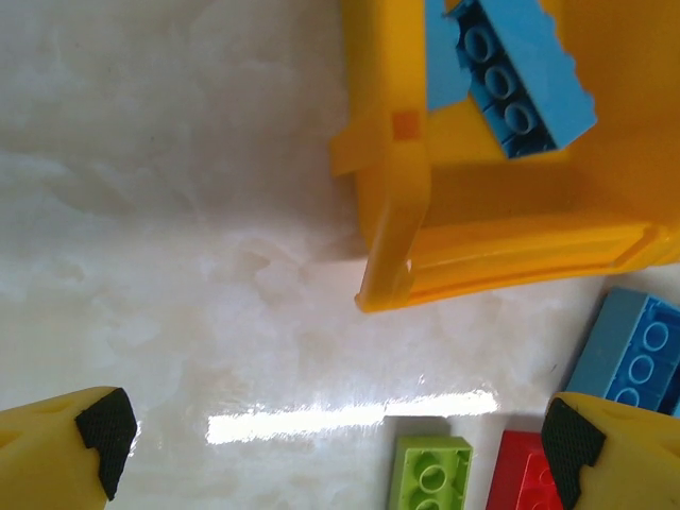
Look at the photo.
Prompt: Gripper needs to go left or right to reach the small blue brick near column 447, row 79? Tell me briefly.
Response: I'm going with right.

Prompt: What's the camera depth reading for the small blue brick near column 447, row 79 in inches? Tell me briefly.
Response: It's 5 inches away.

Prompt: Does the end effector have to travel left to line up with the short green brick near column 430, row 472?
Response: nope

Prompt: What distance along the pointing axis separates the jaws from the short green brick near column 430, row 472 in inches? Tell me briefly.
Response: Around 2 inches forward.

